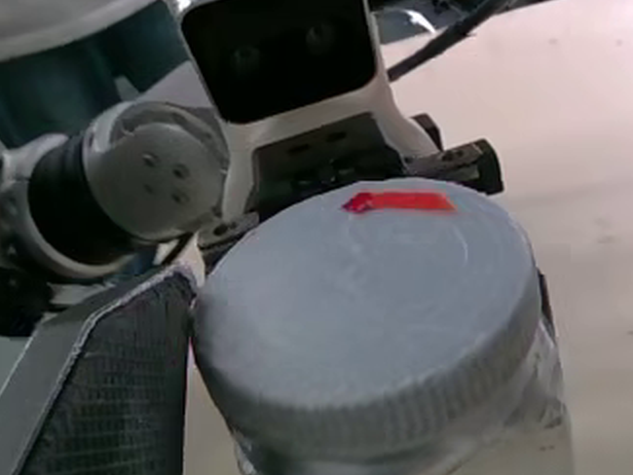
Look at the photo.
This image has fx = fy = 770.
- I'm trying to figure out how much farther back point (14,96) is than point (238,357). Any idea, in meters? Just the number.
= 0.92
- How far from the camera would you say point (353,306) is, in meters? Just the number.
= 0.10
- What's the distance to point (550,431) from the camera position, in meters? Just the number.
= 0.09
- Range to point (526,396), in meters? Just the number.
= 0.09
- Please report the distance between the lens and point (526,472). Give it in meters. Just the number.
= 0.09
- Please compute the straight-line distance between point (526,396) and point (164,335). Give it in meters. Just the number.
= 0.04
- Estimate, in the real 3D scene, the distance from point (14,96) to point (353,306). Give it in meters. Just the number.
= 1.01
